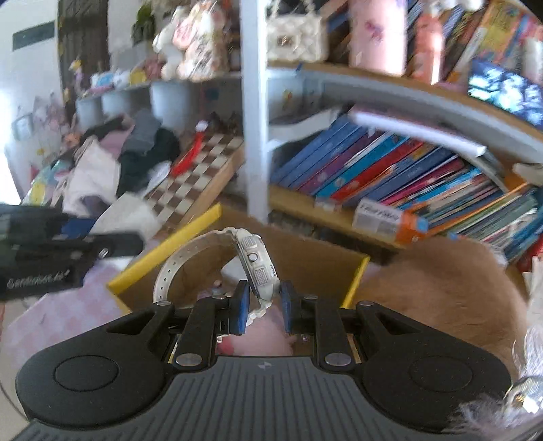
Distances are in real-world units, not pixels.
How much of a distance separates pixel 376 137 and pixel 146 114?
585 mm

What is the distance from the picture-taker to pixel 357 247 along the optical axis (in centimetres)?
55.6

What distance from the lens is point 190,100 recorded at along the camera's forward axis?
2.522 ft

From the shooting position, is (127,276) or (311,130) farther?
(311,130)

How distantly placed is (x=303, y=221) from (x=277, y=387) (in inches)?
21.50

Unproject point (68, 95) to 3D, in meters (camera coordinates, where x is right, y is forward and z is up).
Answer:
(-1.737, 1.531, 1.162)

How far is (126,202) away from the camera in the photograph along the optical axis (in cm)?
17.9

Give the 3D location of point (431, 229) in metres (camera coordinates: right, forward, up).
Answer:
(0.322, 0.409, -0.007)

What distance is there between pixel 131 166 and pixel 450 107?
690 millimetres

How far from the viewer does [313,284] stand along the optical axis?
13.94 inches

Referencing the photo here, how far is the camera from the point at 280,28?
1.084 ft

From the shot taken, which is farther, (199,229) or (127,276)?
(199,229)

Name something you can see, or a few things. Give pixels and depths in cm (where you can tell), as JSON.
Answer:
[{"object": "tan furry animal", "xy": [438, 292], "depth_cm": 22.3}, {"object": "strap", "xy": [168, 273], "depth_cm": 16.4}, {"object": "open box", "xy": [163, 253]}, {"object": "white watch", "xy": [256, 268], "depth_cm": 13.3}, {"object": "pink checked cloth", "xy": [68, 305], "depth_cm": 34.8}]

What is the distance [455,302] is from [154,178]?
60.2cm

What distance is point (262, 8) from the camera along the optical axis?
1.017ft

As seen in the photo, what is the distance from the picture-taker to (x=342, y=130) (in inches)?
17.63

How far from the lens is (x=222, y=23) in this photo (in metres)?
0.41

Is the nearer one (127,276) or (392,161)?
(127,276)
